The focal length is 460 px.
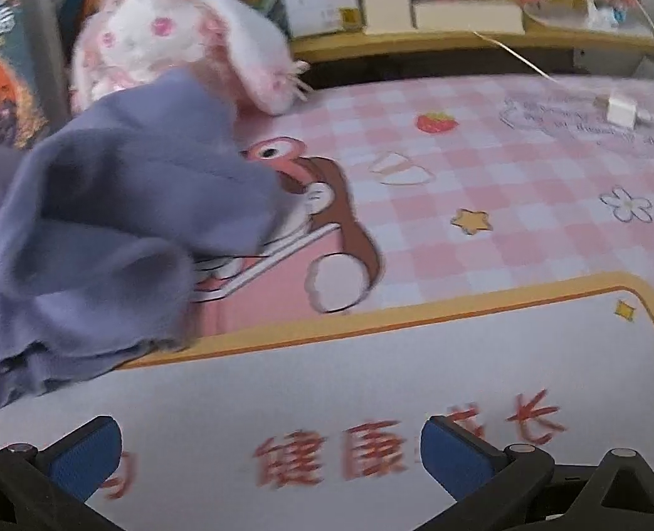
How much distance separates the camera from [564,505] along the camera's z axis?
75 millimetres

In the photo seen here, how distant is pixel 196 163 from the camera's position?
0.874 ft

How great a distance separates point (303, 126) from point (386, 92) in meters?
0.10

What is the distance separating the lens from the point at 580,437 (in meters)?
0.17

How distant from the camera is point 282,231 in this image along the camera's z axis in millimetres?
300

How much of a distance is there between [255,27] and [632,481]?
418 millimetres

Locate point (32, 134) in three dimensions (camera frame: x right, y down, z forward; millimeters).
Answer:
(-310, -150, 419)

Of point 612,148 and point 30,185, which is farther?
point 612,148

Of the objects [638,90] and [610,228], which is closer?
[610,228]

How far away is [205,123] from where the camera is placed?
0.34 metres

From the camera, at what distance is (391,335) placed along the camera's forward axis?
22.8cm

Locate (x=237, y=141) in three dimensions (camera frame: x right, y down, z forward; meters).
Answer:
(-0.078, -0.112, 0.404)

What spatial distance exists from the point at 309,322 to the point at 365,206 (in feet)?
0.33

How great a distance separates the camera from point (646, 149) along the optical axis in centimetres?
33.0

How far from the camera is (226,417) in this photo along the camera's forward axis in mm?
204

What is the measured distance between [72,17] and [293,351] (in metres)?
0.50

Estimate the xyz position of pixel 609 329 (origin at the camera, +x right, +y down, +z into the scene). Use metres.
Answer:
(0.149, 0.029, 0.211)

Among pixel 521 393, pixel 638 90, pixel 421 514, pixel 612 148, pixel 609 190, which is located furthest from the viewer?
pixel 638 90

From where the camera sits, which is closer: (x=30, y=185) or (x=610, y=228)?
(x=30, y=185)

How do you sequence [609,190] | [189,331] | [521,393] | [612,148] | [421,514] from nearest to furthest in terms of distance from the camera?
1. [421,514]
2. [521,393]
3. [189,331]
4. [609,190]
5. [612,148]

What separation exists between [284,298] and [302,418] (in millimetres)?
76

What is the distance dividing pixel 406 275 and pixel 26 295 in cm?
20.0

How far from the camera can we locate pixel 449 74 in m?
0.48
